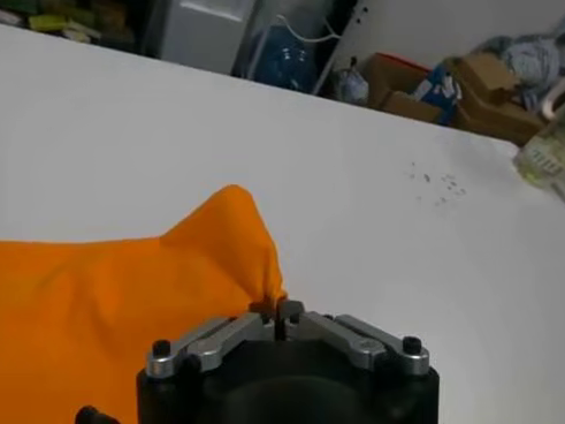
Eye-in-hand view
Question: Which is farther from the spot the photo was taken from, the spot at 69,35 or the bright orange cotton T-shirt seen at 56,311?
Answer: the spot at 69,35

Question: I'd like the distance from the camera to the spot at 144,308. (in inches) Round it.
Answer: 11 inches

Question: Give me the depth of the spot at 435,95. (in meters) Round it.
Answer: 1.98 meters

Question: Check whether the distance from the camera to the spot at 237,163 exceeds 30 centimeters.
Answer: yes

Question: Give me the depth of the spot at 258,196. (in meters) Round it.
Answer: 0.43 meters

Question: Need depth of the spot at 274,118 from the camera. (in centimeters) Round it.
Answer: 54 centimeters

